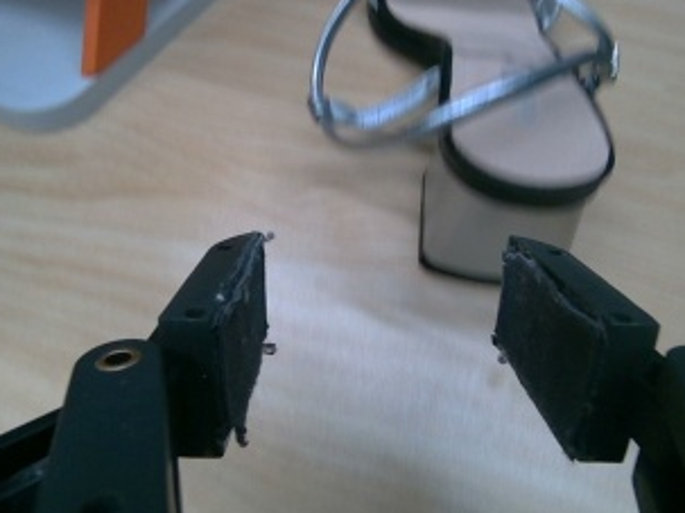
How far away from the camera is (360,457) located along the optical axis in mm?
145

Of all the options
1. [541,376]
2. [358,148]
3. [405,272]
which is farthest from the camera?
[358,148]

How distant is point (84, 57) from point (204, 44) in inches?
2.43

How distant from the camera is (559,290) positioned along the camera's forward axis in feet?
0.270

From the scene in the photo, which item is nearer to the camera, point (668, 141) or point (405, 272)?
point (405, 272)

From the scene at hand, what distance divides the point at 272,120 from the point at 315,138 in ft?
0.074

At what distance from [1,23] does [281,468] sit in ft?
0.852

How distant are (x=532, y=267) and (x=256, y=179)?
138 millimetres

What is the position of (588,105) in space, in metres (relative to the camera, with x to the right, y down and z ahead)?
(0.085, -0.052, 0.168)

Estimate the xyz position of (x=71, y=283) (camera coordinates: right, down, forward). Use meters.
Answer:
(-0.097, 0.010, 0.175)

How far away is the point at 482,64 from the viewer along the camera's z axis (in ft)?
0.662

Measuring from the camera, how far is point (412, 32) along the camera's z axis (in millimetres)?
239

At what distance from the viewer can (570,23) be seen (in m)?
0.275

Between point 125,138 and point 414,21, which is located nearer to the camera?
point 125,138

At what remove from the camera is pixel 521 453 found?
147 mm

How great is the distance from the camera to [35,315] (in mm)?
168

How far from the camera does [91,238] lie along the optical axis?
0.186 meters

